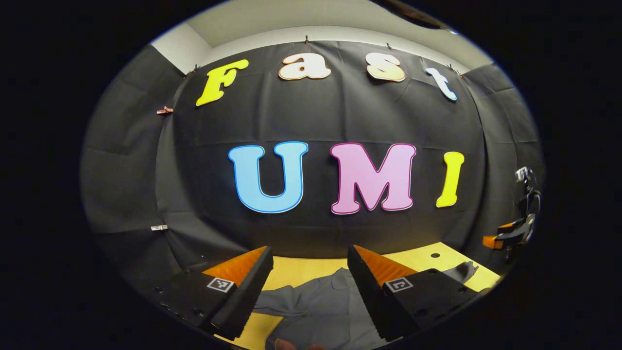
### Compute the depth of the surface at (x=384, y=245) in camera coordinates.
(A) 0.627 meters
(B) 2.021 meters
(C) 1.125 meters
(A)

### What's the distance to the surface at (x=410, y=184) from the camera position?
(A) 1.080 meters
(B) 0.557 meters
(B)

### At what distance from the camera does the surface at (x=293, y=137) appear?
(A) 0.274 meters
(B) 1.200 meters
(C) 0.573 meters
(C)

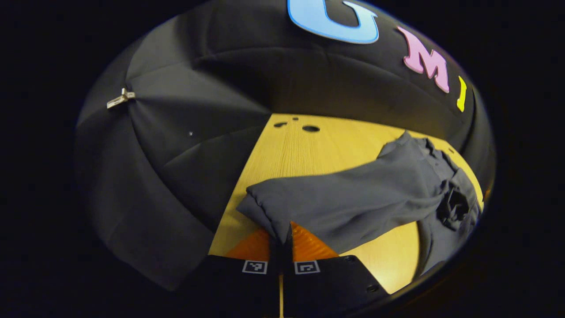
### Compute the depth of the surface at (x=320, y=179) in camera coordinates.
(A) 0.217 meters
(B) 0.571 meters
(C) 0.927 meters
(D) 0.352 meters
(A)

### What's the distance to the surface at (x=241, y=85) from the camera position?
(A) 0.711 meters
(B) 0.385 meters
(B)

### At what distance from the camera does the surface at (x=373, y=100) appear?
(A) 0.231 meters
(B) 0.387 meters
(B)

